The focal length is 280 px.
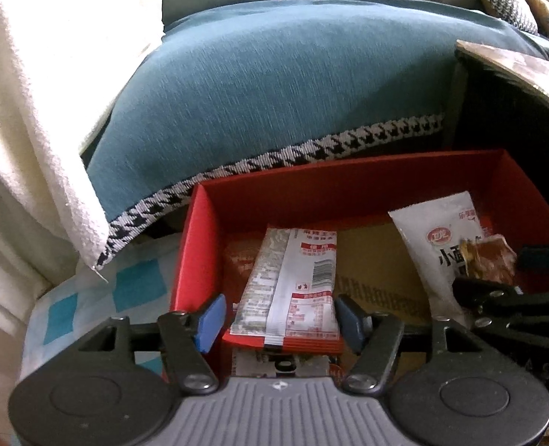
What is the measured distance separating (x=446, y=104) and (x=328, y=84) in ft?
0.51

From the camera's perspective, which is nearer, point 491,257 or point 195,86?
point 491,257

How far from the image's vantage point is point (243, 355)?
14.7 cm

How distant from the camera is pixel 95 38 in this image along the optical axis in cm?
18.3

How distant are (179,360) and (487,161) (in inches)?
10.75

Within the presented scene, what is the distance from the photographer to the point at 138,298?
0.23 meters

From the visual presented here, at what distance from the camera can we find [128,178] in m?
0.19

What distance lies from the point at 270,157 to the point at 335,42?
0.12m

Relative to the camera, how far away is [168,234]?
0.913 ft

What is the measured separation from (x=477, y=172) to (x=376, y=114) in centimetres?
11.0

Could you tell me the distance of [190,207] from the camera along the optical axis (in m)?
0.20

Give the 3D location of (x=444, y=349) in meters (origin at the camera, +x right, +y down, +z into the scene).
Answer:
(0.050, 0.037, 0.065)

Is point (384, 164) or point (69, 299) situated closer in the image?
point (384, 164)

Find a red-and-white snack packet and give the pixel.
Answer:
[296, 285]

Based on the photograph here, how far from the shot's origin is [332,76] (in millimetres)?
198

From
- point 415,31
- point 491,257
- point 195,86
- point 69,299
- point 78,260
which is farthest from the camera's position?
point 78,260

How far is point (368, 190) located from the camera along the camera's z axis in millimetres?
220

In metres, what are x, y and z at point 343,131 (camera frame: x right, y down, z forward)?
(0.058, -0.077, 0.220)
